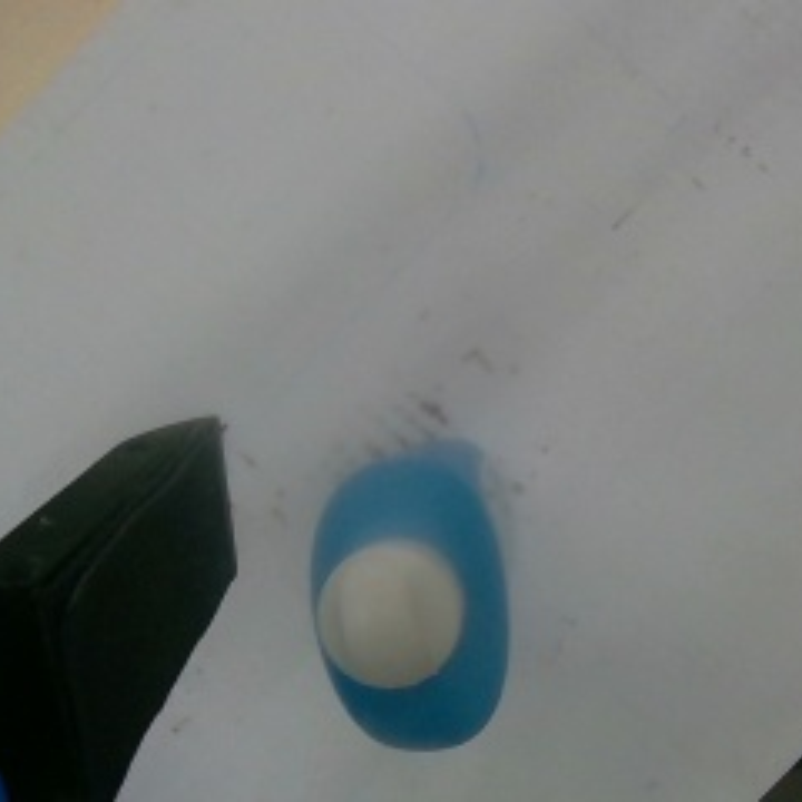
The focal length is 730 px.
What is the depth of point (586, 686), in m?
0.34
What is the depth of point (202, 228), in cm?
36.2
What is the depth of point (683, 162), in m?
0.35
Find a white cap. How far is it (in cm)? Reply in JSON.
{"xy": [392, 596], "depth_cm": 15.9}
